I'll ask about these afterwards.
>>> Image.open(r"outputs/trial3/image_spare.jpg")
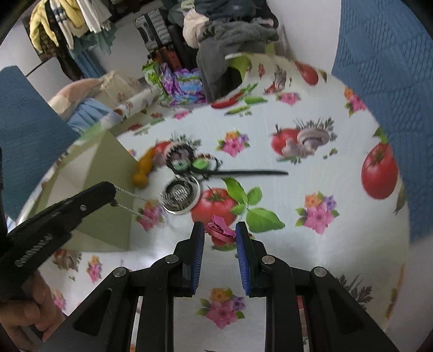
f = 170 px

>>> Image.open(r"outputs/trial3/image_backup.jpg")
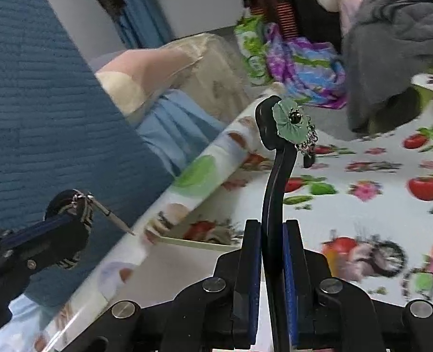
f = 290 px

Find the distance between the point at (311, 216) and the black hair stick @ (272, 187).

Around 34.8 centimetres, point to point.

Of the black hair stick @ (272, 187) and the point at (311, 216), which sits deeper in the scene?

The more distant is the point at (311, 216).

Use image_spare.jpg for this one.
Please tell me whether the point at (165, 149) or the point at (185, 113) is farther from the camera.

My answer is the point at (185, 113).

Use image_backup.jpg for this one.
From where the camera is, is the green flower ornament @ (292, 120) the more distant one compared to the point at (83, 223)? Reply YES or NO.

NO

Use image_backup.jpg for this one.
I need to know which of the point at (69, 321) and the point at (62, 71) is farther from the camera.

The point at (62, 71) is deeper.

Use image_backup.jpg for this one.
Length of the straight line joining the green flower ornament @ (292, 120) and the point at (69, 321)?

I'd say 35.8 centimetres.

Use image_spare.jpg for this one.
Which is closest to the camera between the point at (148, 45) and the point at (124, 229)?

The point at (124, 229) is nearer the lens.

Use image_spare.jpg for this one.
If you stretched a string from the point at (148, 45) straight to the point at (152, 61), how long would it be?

They're about 18.0 centimetres apart.

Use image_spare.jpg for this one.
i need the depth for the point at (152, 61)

About 129.3 centimetres from the camera.

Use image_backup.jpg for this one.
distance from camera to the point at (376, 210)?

Close to 39.2 centimetres.

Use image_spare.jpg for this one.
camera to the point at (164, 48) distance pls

I'd estimate 120.5 centimetres.

